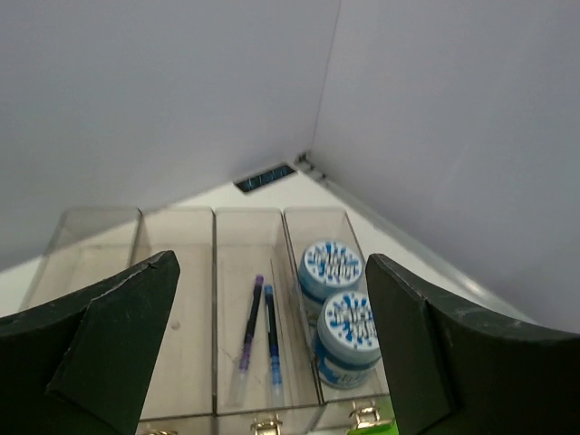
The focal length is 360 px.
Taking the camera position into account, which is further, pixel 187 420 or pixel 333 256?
pixel 333 256

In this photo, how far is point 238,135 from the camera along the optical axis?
0.515 meters

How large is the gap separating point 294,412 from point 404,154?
0.383 m

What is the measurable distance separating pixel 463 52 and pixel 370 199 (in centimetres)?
25.0

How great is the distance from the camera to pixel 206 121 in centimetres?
46.2

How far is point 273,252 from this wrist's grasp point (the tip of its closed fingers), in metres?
0.300

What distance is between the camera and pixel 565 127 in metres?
0.362

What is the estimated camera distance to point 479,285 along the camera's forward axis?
1.575ft

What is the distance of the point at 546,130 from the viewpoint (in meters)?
0.375

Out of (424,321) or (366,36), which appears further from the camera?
(366,36)

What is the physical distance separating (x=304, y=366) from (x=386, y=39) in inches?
16.43

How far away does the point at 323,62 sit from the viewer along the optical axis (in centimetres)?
54.4

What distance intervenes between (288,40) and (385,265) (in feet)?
1.424

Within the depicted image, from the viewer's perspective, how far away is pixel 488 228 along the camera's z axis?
0.457 m

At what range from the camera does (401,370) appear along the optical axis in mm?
106

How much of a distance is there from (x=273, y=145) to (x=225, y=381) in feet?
1.219

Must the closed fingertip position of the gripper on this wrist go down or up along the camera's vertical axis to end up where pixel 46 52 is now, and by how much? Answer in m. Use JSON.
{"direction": "up", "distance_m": 0.162}

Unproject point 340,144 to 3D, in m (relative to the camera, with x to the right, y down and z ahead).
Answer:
(0.096, -0.128, 0.596)

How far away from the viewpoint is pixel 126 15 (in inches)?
12.89

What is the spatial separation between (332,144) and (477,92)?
246 mm

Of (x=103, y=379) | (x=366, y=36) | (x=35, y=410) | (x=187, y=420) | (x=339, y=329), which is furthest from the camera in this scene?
(x=366, y=36)

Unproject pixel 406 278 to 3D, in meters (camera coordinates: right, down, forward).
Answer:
(0.038, 0.018, 0.110)

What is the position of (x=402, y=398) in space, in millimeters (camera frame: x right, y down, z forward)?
(36, 53, 105)

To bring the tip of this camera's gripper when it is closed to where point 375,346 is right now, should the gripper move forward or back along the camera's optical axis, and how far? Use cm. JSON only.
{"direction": "forward", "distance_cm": 14.4}

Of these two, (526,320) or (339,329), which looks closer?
(339,329)

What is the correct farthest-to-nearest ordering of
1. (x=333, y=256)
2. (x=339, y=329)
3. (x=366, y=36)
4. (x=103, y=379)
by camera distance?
(x=366, y=36) > (x=333, y=256) > (x=339, y=329) > (x=103, y=379)

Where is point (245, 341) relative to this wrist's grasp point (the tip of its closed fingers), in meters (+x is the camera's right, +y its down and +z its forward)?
(-0.032, 0.102, 0.203)
